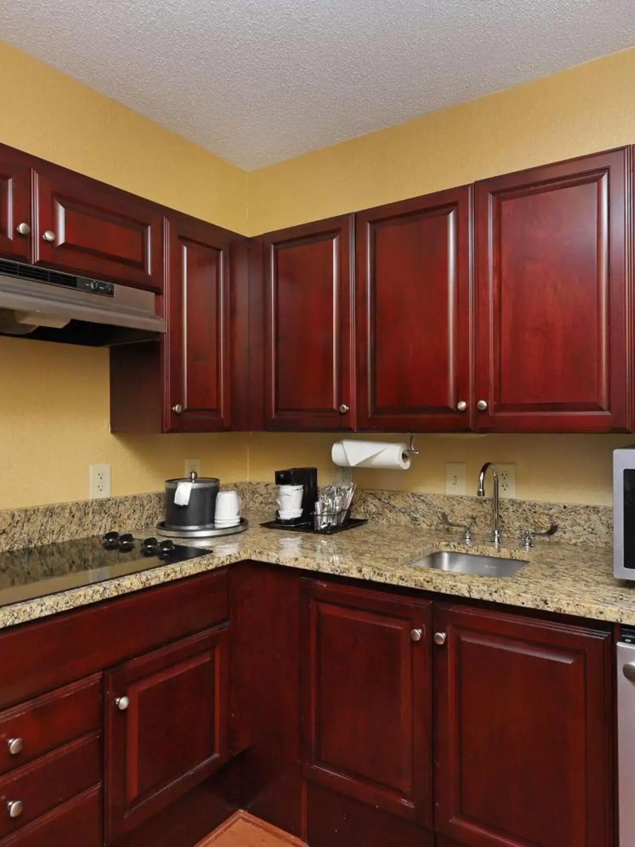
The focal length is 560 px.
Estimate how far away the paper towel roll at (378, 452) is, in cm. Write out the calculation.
Opposite edges: (331, 449), (413, 454)
Physical size ≈ 31.5 cm
Size in the image = √((413 − 331)² + (454 − 449)²) = 82 px
Depth = focal length × physical size / size in the image = 560 × 31.5 / 82 = 215.1 cm
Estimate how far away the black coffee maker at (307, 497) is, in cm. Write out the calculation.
Opposite edges: (295, 467), (295, 523)
Physical size ≈ 23.1 cm
Size in the image = 523 − 467 = 56 px
Depth = focal length × physical size / size in the image = 560 × 23.1 / 56 = 231.0 cm
